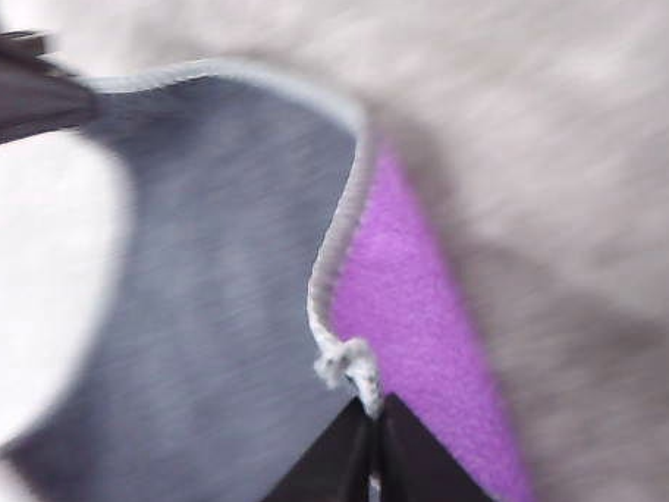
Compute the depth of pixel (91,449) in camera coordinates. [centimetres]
roughly 31.3 centimetres
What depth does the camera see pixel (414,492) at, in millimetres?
roughly 87 millimetres
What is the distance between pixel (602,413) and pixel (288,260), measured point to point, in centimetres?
roughly 11.3 centimetres
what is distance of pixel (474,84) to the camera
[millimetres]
roughly 155 millimetres
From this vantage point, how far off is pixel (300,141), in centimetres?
roughly 21.3 centimetres
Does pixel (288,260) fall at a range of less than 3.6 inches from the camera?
no
